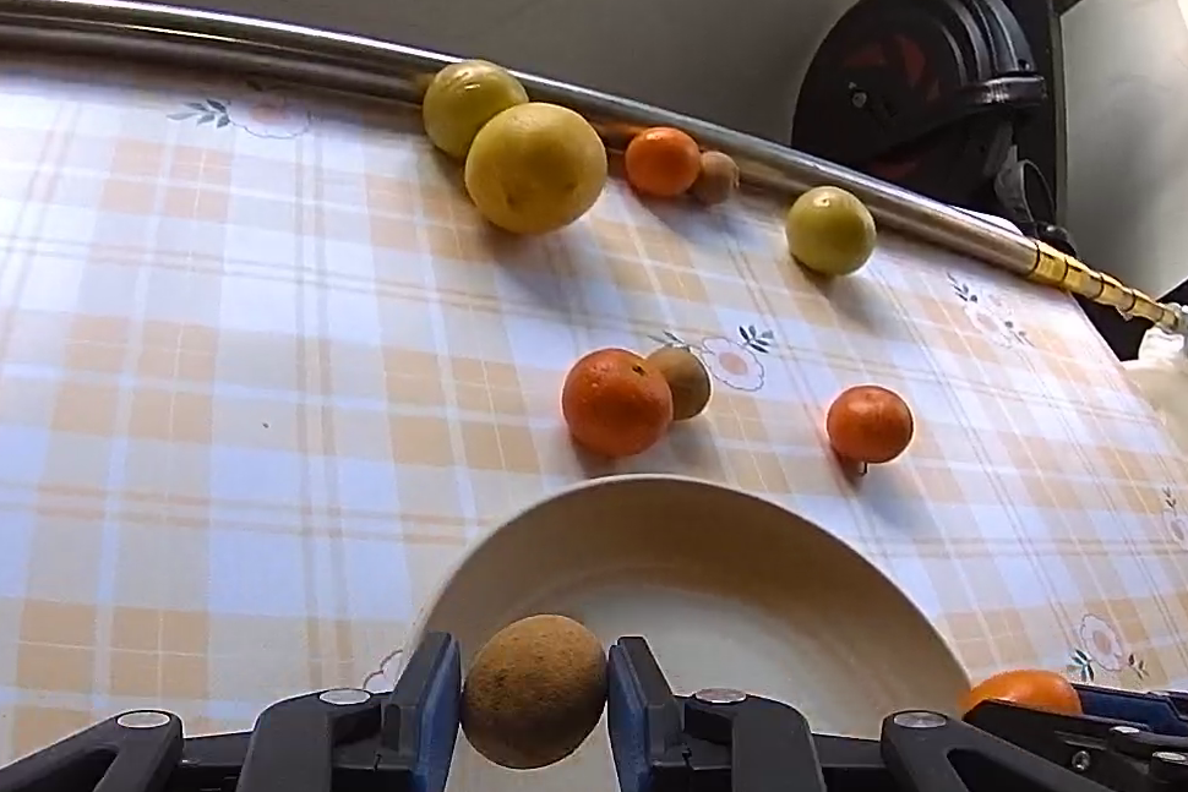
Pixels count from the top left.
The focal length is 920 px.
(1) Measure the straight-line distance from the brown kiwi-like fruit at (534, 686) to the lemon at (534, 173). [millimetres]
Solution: 251
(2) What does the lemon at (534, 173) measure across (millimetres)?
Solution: 57
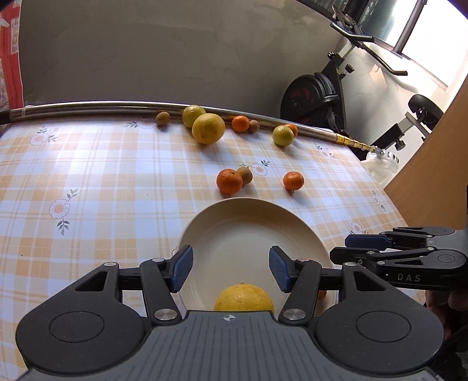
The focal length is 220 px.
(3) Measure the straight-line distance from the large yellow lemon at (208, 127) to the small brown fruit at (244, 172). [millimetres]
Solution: 98
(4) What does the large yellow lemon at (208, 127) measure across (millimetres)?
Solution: 57
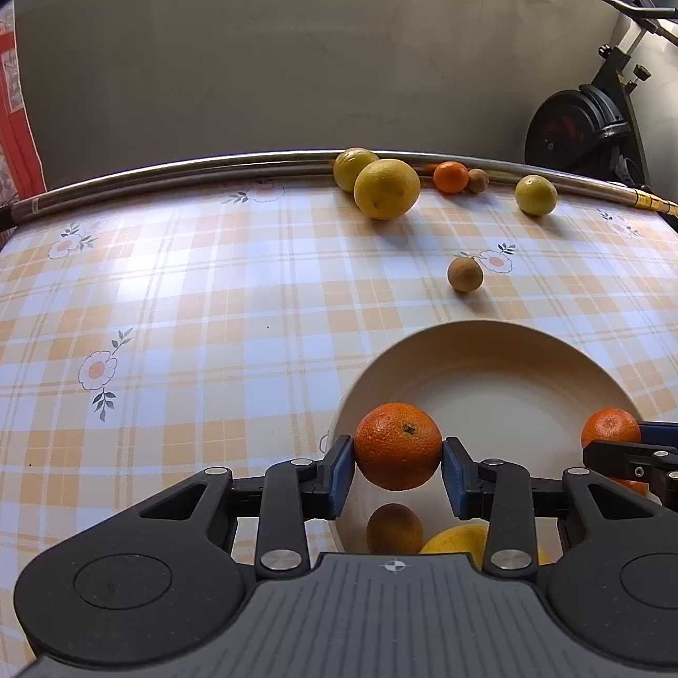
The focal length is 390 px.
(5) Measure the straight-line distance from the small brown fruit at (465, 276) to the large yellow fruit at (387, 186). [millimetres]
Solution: 101
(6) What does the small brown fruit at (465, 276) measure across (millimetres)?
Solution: 27
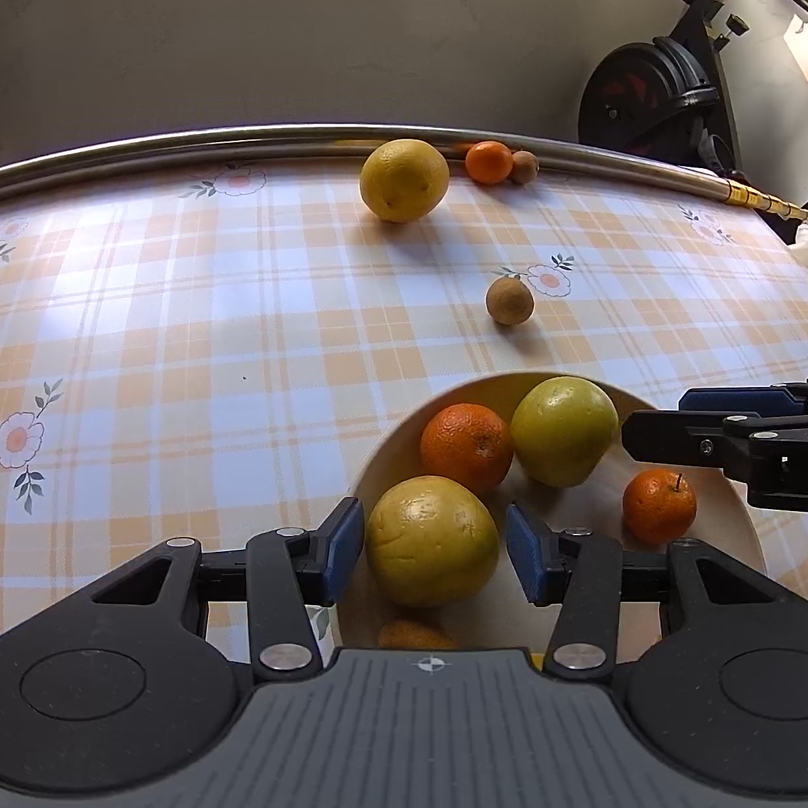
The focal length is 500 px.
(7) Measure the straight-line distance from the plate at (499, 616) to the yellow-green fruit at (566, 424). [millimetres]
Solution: 81
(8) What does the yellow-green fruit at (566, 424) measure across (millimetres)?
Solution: 39
